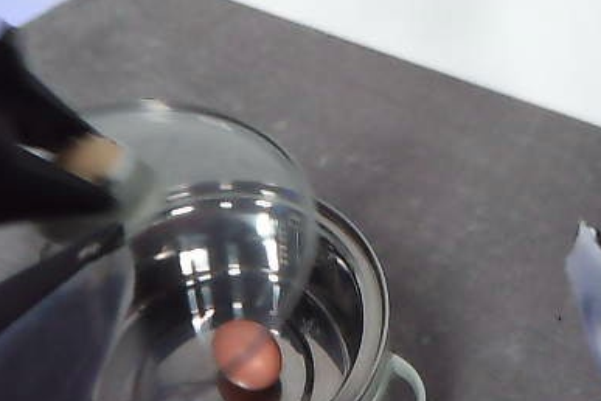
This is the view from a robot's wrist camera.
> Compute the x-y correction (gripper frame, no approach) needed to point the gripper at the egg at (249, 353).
7.6cm left; 28.8cm down.
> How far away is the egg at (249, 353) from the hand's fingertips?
42.6cm.
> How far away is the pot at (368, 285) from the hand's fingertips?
37.1cm.
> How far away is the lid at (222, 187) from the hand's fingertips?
42.7cm.
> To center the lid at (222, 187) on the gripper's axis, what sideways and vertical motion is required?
10.0cm left; 18.4cm down.
